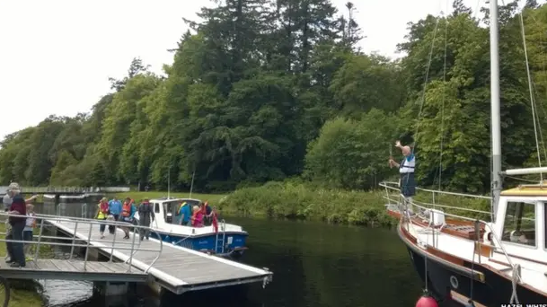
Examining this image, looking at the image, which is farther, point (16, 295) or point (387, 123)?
point (387, 123)

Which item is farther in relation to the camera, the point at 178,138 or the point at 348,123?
the point at 178,138

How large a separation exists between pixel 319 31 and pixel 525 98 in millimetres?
40450

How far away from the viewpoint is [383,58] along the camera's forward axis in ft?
202

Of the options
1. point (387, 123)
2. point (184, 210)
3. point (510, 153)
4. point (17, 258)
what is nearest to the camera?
point (17, 258)

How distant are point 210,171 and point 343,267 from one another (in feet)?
158

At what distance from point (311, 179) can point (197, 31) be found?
29.4 meters

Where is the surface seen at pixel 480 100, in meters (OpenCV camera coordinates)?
(16.66, -4.24, 40.70)

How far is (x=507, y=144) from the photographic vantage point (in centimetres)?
3982

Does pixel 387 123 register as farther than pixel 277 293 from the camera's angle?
Yes

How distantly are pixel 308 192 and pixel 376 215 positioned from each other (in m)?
9.62

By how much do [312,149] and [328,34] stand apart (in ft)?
87.7

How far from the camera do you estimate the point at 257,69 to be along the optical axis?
6869 cm

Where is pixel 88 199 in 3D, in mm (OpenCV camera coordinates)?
(-25319, 6328, 69529)

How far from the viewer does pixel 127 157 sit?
79.4 m

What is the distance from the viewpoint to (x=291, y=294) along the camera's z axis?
15.9 metres

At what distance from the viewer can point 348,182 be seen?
163ft

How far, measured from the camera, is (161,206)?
2375 cm

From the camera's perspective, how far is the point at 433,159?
1631 inches

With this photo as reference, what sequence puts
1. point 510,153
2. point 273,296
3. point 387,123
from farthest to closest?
1. point 387,123
2. point 510,153
3. point 273,296

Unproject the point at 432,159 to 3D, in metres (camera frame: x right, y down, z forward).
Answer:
(13.07, 0.48, 41.52)

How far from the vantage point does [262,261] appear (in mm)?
21622

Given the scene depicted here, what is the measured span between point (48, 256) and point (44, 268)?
29.9 feet
